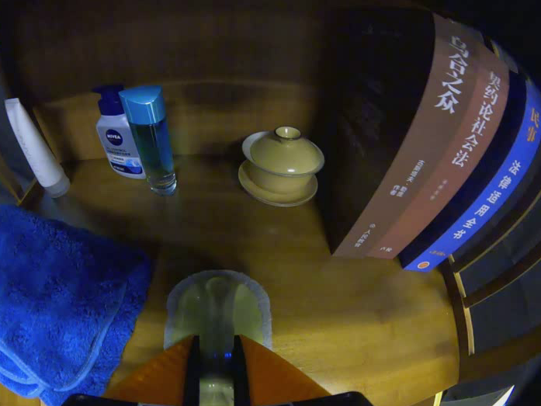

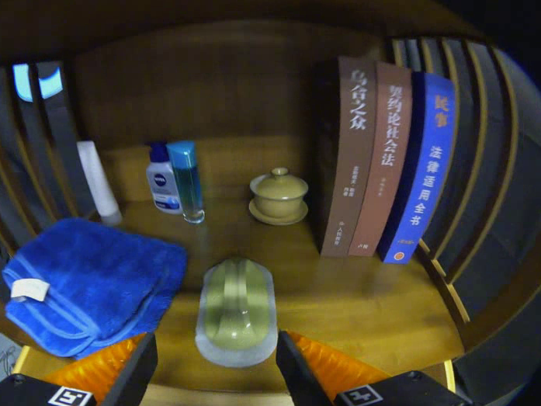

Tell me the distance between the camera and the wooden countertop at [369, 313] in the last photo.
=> 9.2 in
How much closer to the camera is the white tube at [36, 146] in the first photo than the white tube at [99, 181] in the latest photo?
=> 5.6 in
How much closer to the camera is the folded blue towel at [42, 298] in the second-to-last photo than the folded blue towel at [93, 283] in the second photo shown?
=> 3.0 in
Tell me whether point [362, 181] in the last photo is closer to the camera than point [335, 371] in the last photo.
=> No
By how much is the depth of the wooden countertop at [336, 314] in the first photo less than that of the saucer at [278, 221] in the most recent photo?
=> 6.6 in
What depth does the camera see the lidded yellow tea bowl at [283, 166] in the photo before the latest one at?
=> 9.2 in
